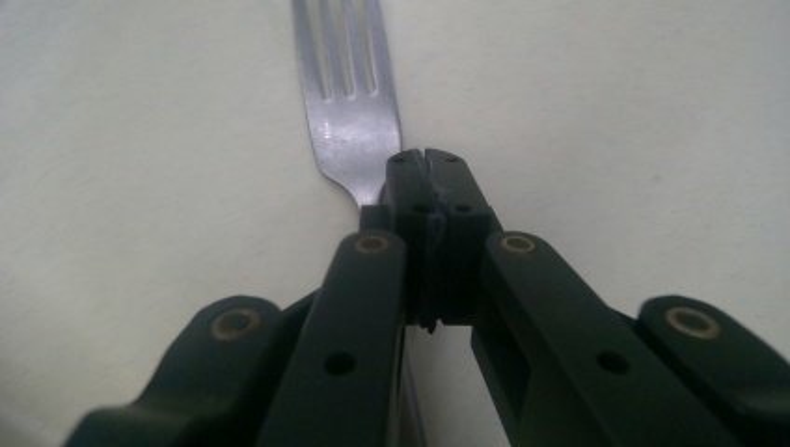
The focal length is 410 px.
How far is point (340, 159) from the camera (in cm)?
10.5
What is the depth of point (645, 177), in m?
0.115
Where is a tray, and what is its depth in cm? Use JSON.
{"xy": [604, 112], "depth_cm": 11.3}
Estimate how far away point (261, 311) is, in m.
0.066
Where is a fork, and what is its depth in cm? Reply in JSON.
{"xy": [349, 103], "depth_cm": 10.5}
